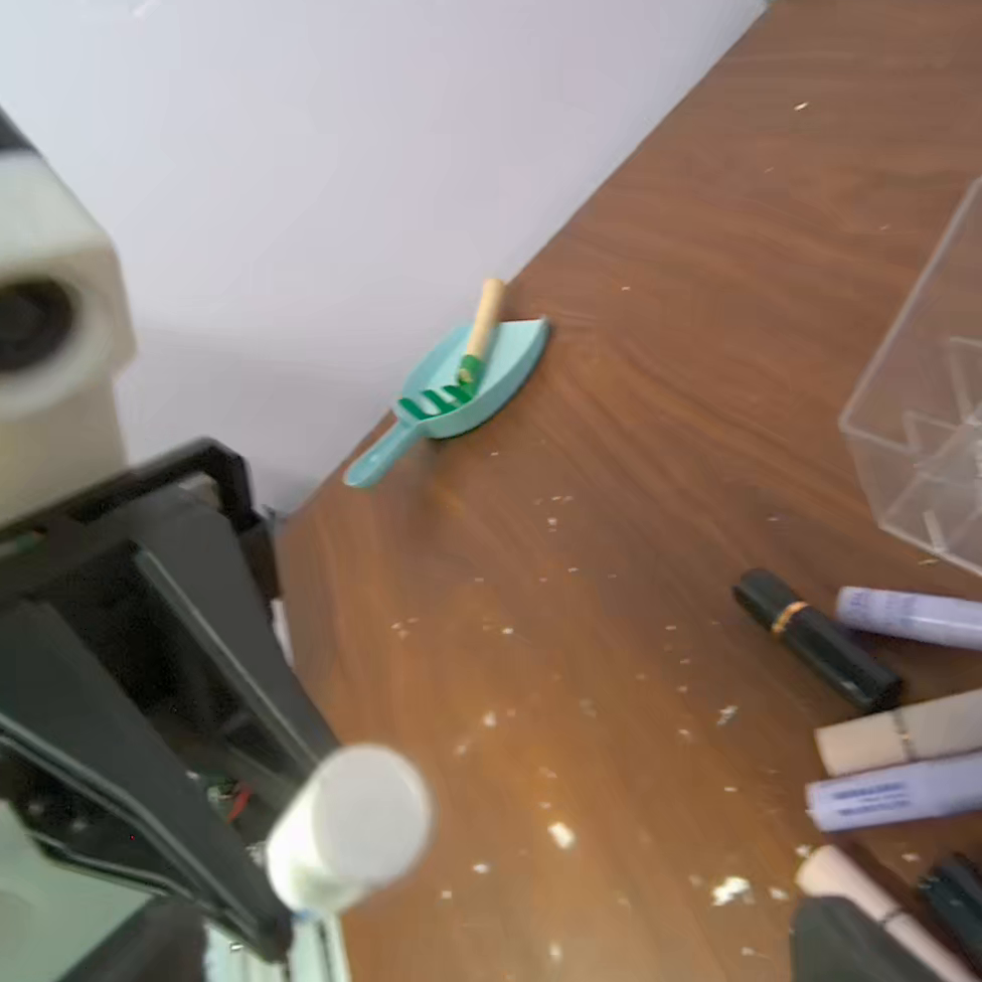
Along the gripper's pointing direction, the white tube at pixel [921, 617] lies ahead of the fingertips by 168 millimetres.
For alignment with the white tube at pixel [921, 617], the direction of travel is right.
